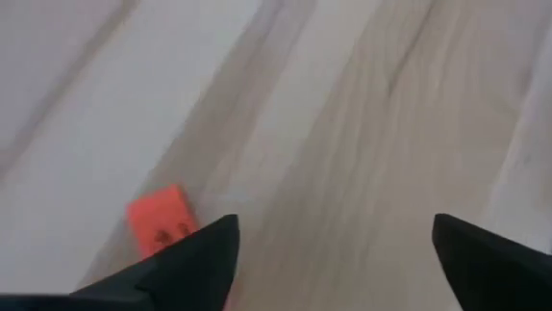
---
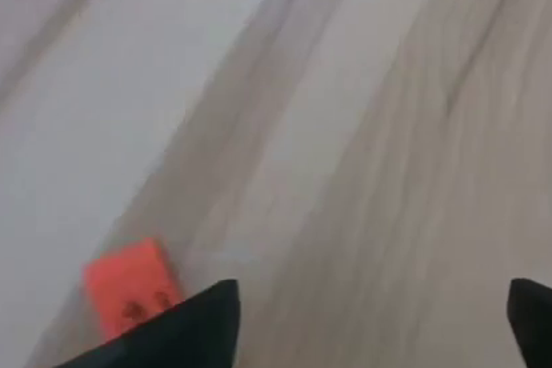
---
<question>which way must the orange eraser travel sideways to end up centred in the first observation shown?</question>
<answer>right</answer>
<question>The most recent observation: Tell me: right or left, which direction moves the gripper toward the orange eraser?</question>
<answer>left</answer>
